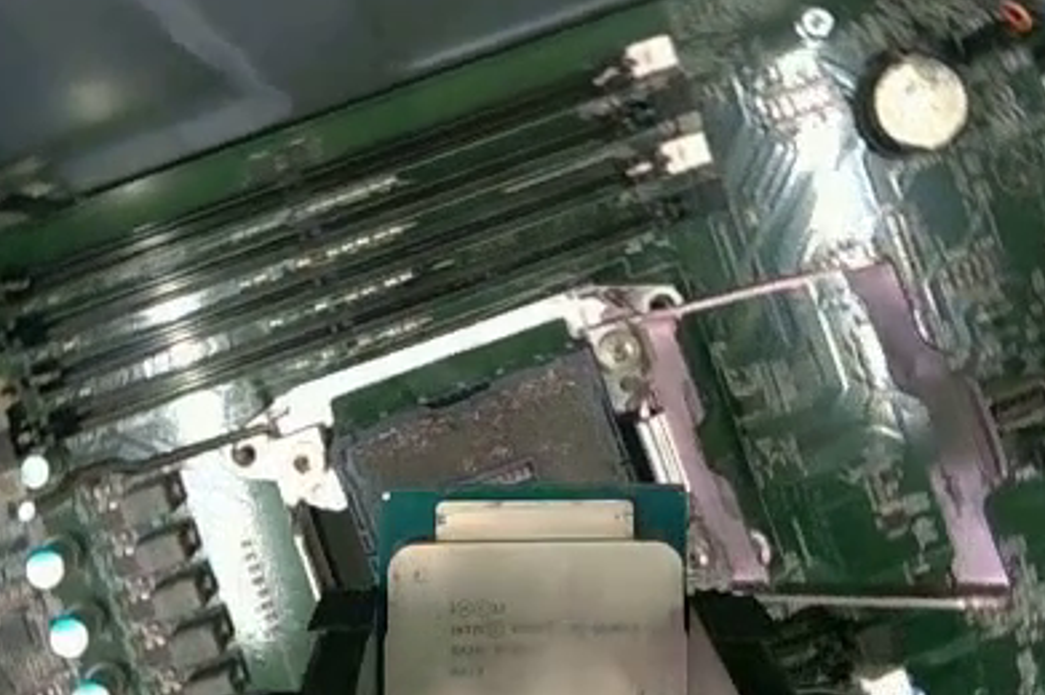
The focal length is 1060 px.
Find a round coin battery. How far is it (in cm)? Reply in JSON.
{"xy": [918, 97], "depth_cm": 22.5}
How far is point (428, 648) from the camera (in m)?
0.150
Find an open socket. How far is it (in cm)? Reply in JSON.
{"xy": [477, 429], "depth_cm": 22.4}
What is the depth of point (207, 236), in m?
0.226
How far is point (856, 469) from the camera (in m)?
0.229
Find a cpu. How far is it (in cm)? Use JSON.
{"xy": [535, 669], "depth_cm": 15.0}
